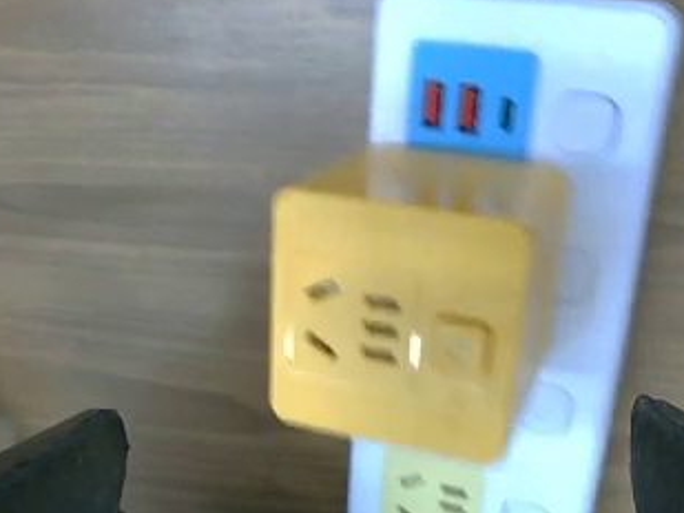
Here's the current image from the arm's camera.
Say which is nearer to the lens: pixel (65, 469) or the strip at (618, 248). Should be pixel (65, 469).
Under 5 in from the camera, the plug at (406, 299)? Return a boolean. false
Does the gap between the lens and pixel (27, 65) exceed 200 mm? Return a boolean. true
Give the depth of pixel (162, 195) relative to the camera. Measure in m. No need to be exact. I'd say 0.31 m.
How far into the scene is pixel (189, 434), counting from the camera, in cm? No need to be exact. I'd estimate 33 cm.
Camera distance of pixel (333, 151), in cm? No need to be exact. Close to 28 cm.
